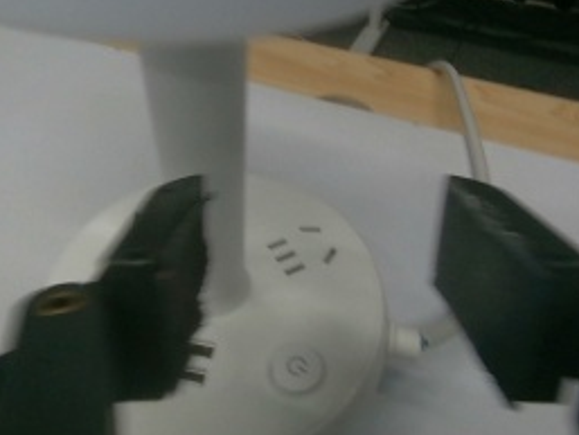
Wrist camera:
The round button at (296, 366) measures 1.6 centimeters across.
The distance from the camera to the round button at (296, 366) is 14.9 centimeters.
